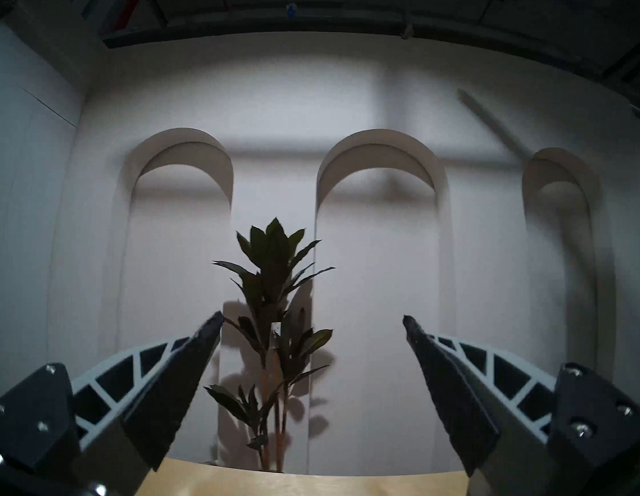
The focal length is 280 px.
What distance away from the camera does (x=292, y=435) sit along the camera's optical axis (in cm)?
138.2

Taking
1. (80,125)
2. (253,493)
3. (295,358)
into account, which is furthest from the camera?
(80,125)

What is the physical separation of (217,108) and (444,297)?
1843 millimetres

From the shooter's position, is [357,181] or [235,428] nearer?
[235,428]

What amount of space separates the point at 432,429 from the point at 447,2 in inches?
178.99

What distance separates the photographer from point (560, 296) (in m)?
1.69

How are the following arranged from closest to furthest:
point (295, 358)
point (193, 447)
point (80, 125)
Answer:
1. point (295, 358)
2. point (193, 447)
3. point (80, 125)

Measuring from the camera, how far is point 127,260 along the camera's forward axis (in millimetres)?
1721

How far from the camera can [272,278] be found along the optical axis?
124.1cm

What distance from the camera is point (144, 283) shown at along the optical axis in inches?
66.75

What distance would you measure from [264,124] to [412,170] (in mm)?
1005

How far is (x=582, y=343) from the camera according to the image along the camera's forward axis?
1.62 meters

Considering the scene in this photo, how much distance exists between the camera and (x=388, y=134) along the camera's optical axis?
1725 millimetres

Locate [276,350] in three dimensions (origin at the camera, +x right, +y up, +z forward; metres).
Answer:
(-0.215, -0.508, 1.351)

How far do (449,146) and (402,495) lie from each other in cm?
175.1

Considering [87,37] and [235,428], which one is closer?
[235,428]

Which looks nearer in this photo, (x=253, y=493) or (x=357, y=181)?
(x=253, y=493)

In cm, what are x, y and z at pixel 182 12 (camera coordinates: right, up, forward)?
(-181.9, 315.4, 311.6)

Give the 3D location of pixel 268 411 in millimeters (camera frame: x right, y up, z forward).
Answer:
(-238, -746, 1201)

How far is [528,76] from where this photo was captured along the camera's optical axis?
177.3cm

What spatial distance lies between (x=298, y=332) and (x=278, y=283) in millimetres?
322

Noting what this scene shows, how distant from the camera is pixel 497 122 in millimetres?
1694

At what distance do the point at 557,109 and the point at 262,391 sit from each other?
2.73 meters
